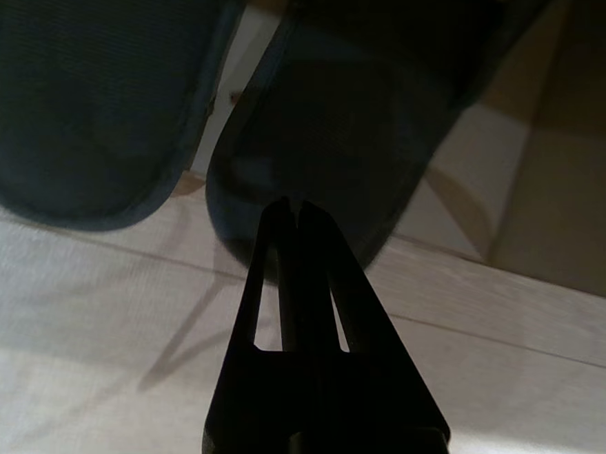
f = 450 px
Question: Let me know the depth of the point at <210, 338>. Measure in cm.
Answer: 26.1 cm

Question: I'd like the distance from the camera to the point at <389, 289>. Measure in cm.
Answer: 29.5 cm

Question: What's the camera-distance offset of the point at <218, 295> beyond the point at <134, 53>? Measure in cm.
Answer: 10.3 cm

